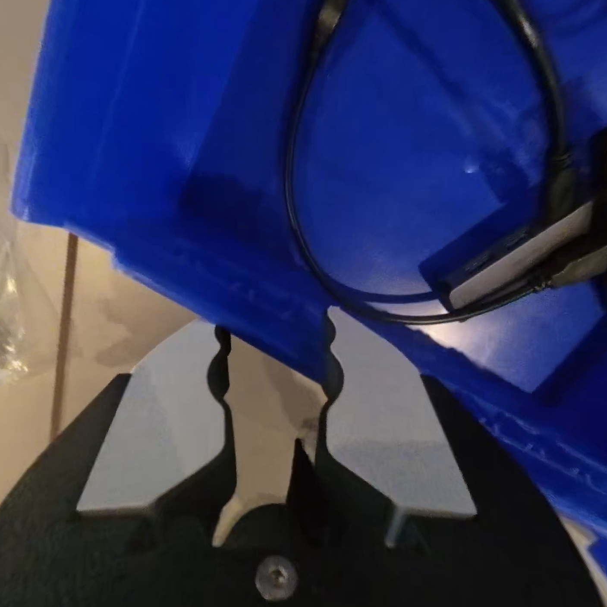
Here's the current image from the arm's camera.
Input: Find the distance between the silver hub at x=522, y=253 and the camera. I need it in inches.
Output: About 7.4 inches from the camera.
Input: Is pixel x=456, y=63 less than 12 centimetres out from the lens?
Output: No.
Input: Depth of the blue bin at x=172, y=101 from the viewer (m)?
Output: Its depth is about 0.155 metres.
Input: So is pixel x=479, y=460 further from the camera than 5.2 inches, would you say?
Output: No.
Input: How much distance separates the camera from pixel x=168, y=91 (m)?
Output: Estimated at 0.150 metres.
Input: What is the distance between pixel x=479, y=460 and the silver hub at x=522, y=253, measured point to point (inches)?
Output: About 5.8 inches.
